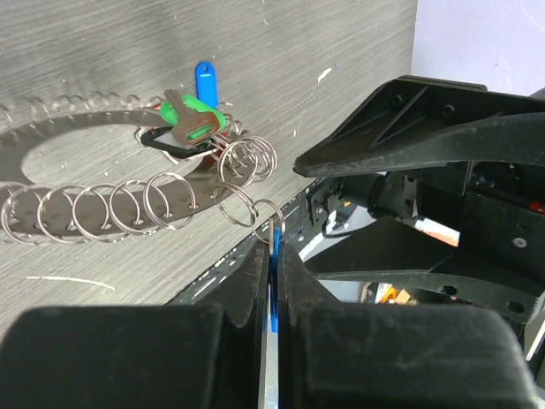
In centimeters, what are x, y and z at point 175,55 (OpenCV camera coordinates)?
(-8.6, -13.2, 30.5)

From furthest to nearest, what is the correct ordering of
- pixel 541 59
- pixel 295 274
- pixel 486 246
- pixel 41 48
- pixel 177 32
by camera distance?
pixel 541 59 → pixel 177 32 → pixel 41 48 → pixel 486 246 → pixel 295 274

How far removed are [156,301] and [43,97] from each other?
23.4 centimetres

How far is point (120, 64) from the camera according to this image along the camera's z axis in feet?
0.899

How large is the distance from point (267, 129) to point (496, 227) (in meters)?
0.302

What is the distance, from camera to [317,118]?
0.494 meters

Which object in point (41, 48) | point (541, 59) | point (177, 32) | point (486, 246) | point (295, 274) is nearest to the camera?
point (295, 274)

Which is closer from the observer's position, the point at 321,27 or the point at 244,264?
the point at 244,264

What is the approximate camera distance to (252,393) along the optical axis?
0.223ft

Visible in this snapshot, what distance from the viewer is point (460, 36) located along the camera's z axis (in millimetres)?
635

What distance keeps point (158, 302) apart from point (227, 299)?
0.340 meters

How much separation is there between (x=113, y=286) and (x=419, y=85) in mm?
316

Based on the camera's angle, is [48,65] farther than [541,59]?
No

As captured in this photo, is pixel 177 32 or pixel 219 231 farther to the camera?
pixel 219 231

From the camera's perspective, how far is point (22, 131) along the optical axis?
9.49 inches

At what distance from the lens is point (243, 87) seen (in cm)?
37.4

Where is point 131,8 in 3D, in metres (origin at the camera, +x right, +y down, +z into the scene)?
(-0.109, -0.151, 0.266)

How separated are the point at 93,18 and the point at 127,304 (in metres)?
0.262

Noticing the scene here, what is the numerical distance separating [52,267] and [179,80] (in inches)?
7.68

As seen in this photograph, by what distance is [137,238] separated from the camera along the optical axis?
0.340 m

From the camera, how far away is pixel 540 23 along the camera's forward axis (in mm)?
550

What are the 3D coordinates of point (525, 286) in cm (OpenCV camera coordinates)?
(12.7, 4.1, 17.1)

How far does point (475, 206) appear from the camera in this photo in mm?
168
